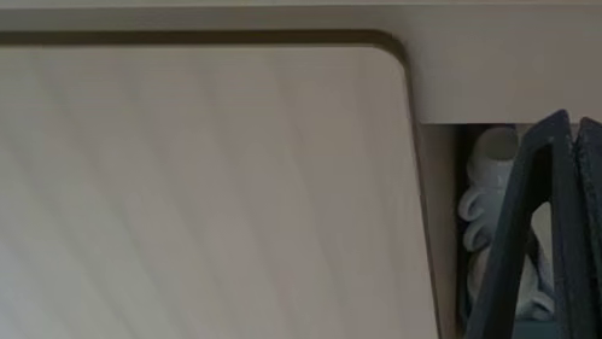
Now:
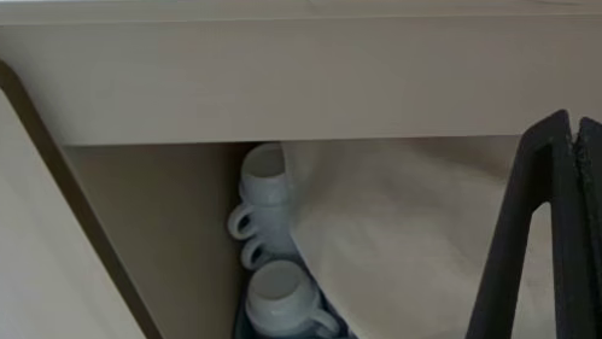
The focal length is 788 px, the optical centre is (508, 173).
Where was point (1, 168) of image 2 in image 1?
[369, 143]
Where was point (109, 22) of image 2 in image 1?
[522, 3]
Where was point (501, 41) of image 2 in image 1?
out of view
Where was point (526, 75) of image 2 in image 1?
out of view
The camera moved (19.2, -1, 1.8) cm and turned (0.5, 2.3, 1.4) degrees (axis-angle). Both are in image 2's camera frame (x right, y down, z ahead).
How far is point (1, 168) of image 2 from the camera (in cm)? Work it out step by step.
Match in image 1: (369, 143)
Lens distortion: small
Corrected for the turn = (369, 143) rotated by (-0.5, -2.3, -1.4) degrees = (336, 153)
Parallax in x = 336 - 1 = 335 px
Pixels from centre = 336 - 508 = -172 px
Depth = (focal length · move right - pixels from centre · move ahead) / parallax = (788 · 19.2 - (-172) · 1.8) / 335 = (15129.6 - (-309.6)) / 335 = 15439.2 / 335 = 46.1 cm
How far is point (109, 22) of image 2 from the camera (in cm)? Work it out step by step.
Match in image 1: (522, 3)
Lens distortion: small
Corrected for the turn = (522, 3) rotated by (-0.5, -2.3, -1.4) degrees = (486, 10)
Parallax in x = 486 - 109 = 377 px
Pixels from centre = 486 - 508 = -22 px
Depth = (focal length · move right - pixels from centre · move ahead) / parallax = (788 · 19.2 - (-22) · 1.8) / 377 = (15129.6 - (-39.6)) / 377 = 15169.2 / 377 = 40.2 cm
